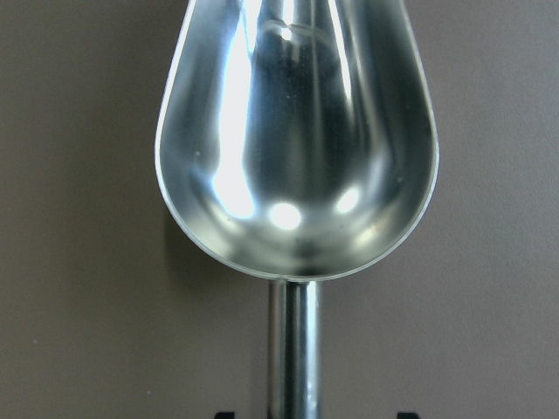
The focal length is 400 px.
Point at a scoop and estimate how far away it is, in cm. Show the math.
Position in the image: (298, 147)
Opposite edges: (169, 209), (424, 209)
Apparent span = 424 - 169 = 255 px
Physical span ≈ 10.1 cm
Distance = focal length * physical span / apparent span = 400 * 10.1 / 255 = 15.8 cm
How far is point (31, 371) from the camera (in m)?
0.18
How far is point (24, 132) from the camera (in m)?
0.18
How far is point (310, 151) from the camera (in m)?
0.17
